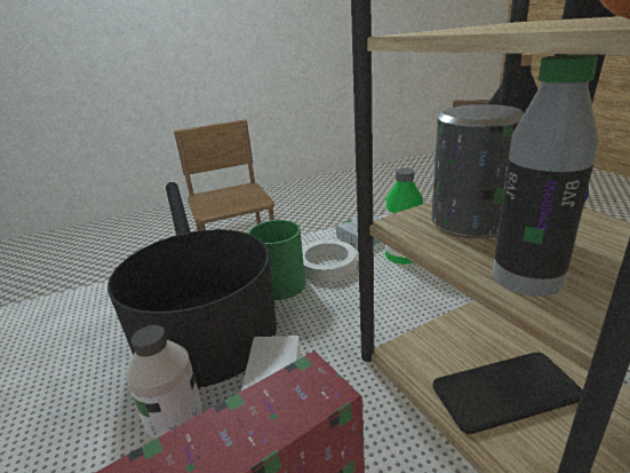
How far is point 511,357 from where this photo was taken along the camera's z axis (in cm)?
48.2

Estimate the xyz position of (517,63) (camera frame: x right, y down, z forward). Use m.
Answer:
(0.219, -0.187, 0.438)

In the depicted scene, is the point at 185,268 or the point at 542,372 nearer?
the point at 542,372

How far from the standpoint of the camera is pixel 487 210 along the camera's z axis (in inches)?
14.33

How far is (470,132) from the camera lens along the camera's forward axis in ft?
1.107

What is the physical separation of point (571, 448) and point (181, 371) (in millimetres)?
324

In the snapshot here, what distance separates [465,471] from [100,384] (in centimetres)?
42.6

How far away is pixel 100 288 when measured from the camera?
704 mm

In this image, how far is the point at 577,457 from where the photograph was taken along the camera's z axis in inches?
10.39

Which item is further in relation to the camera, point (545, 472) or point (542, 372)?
point (542, 372)

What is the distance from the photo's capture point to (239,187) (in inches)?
98.80

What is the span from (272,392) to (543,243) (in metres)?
0.215

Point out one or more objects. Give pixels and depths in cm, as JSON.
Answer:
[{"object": "bottle", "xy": [161, 381], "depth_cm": 38.5}, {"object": "can", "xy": [471, 167], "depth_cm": 35.0}, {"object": "mug", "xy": [282, 255], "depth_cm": 60.2}]

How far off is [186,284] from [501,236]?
0.480m

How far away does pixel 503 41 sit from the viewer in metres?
0.235

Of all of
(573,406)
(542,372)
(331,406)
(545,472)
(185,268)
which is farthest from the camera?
(185,268)

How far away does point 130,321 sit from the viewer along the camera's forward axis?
0.455 metres

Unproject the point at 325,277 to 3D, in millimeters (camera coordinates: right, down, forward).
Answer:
(17, 67, 667)
